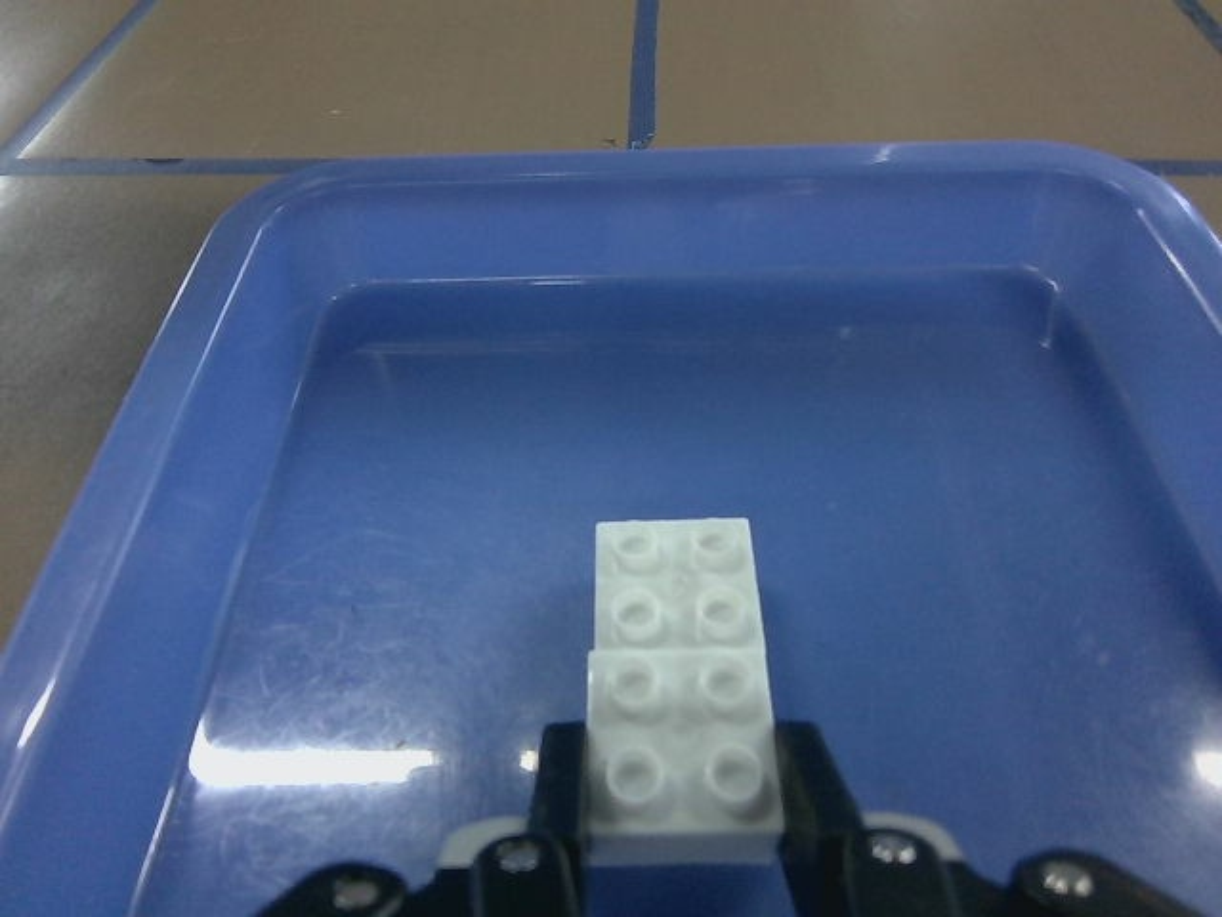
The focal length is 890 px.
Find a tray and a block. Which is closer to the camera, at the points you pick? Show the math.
Tray: at (302, 639), depth ≈ 19.3 cm
Block: at (684, 791), depth ≈ 14.3 cm
Compare the depths: 14.3 < 19.3
Closer to the camera: block
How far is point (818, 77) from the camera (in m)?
0.358
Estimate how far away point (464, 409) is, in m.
0.238
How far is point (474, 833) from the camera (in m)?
0.154
